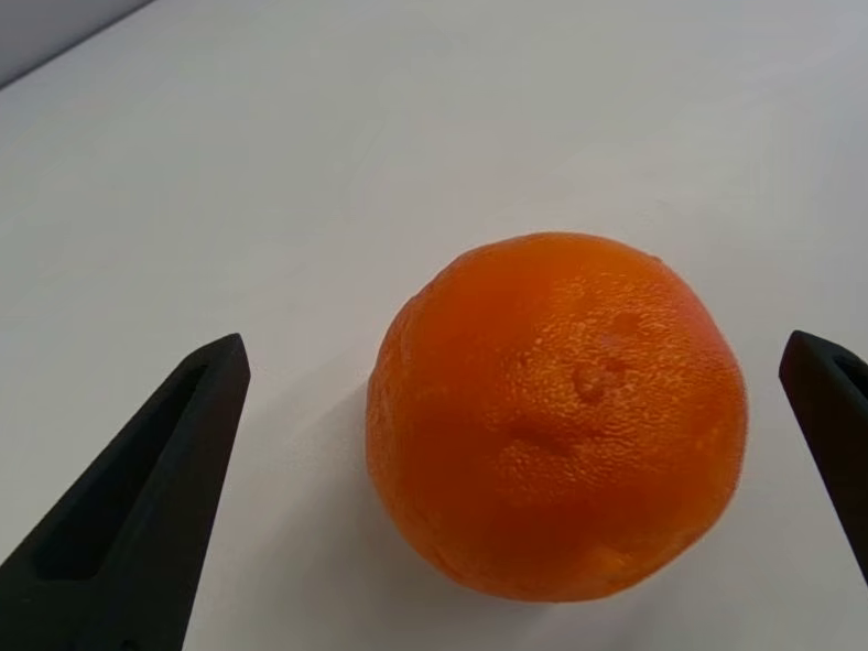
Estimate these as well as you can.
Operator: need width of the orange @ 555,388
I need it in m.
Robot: Around 0.069 m across.
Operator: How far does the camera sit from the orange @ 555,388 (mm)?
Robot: Looks like 115 mm.
